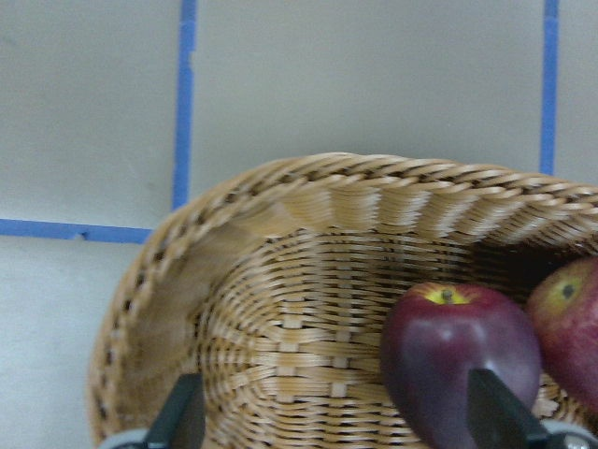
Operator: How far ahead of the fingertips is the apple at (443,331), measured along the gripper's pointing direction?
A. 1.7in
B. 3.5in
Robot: A.
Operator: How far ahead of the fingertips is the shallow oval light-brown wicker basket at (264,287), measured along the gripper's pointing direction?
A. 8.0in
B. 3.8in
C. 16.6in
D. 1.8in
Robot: B.
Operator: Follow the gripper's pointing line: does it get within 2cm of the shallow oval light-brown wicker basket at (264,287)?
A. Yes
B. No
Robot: B.
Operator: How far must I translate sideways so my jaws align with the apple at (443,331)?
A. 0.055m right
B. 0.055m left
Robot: A.
